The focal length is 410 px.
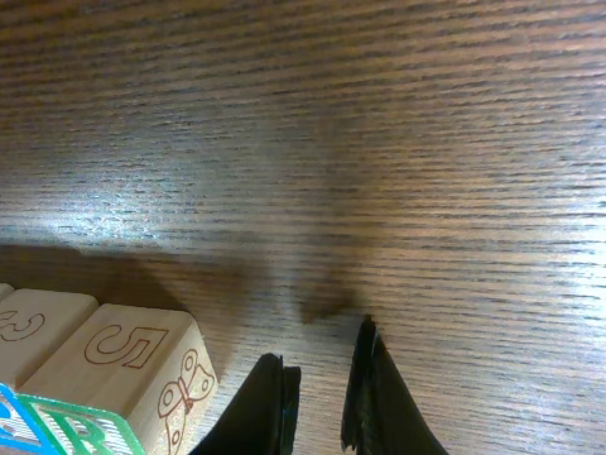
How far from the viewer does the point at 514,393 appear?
0.09 meters

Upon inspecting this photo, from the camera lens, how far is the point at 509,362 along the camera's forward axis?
0.289 feet

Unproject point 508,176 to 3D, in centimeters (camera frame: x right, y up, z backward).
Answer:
(3.4, 0.8, -6.8)

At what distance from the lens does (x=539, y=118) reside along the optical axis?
2.45 inches

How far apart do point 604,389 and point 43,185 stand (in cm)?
13.3

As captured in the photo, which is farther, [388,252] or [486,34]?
[388,252]

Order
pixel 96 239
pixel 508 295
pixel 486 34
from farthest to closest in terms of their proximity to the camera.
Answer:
pixel 96 239 → pixel 508 295 → pixel 486 34

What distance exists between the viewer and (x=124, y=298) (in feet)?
0.36

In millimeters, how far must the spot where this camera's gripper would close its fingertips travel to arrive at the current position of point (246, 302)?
21

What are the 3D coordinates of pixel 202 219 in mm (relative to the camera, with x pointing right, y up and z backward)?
(-22, 2, -90)

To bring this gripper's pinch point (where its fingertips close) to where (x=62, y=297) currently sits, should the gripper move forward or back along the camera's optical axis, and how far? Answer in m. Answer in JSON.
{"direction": "forward", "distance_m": 0.019}

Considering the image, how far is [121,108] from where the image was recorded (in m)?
0.08

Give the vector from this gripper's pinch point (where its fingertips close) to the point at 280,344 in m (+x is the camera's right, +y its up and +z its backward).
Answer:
(-0.004, 0.005, -0.009)

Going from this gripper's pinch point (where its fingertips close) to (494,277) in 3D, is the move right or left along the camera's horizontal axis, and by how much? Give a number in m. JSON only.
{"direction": "right", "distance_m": 0.038}

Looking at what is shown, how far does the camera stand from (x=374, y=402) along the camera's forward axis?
68mm

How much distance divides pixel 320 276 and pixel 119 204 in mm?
49

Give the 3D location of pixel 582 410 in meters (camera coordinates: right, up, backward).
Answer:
(0.061, -0.040, -0.090)

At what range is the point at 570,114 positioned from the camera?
6.1 centimetres

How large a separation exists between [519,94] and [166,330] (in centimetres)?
9.1

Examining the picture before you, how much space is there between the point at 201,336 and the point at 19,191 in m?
0.06

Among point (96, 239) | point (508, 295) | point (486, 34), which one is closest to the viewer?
point (486, 34)

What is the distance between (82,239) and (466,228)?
0.09 m

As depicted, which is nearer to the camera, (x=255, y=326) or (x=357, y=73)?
(x=357, y=73)

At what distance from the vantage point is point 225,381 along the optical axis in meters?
0.12

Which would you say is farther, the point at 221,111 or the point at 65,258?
the point at 65,258

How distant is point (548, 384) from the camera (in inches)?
3.49

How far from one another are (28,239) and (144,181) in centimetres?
4.7
